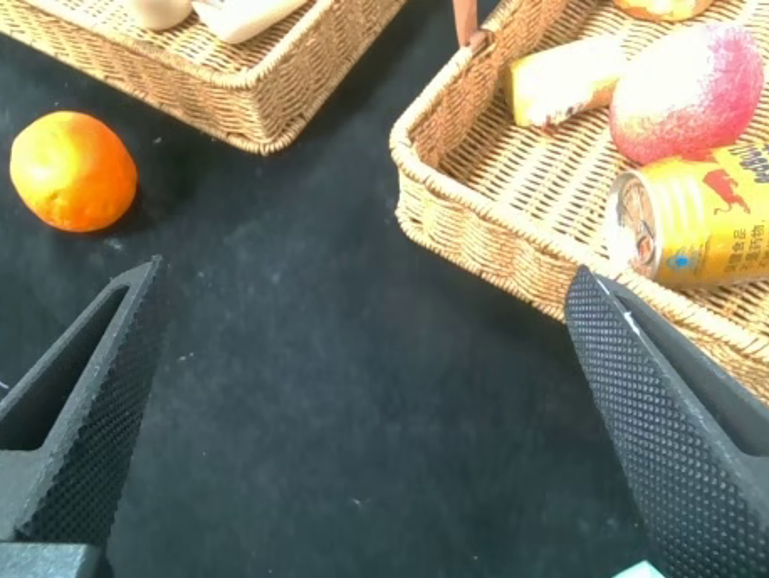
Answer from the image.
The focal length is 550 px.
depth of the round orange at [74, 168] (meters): 0.325
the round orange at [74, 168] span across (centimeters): 7.0
